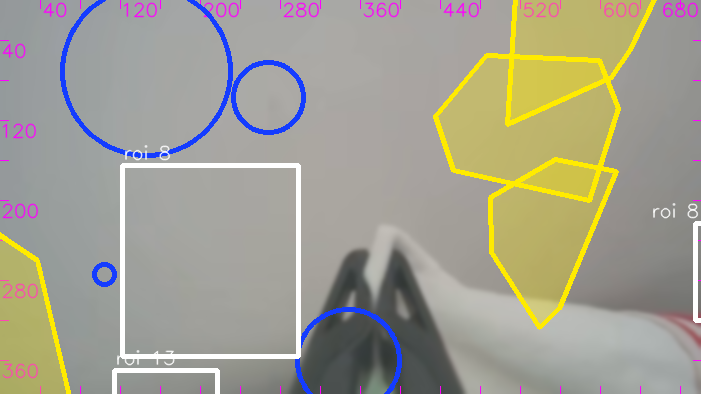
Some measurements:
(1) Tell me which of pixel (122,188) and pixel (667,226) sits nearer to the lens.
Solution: Pixel (122,188), it seems.
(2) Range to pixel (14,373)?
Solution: The camera is 50.0 cm from pixel (14,373).
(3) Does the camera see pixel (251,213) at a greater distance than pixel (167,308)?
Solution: no
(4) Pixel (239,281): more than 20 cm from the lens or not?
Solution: yes
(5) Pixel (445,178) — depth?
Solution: Somewhere near 40.8 cm.
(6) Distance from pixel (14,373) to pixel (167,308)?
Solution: About 20.7 cm, straight-line.
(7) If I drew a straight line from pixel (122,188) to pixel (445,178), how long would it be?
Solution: approx 28.8 cm
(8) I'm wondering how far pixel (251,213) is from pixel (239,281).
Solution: ~9.1 cm
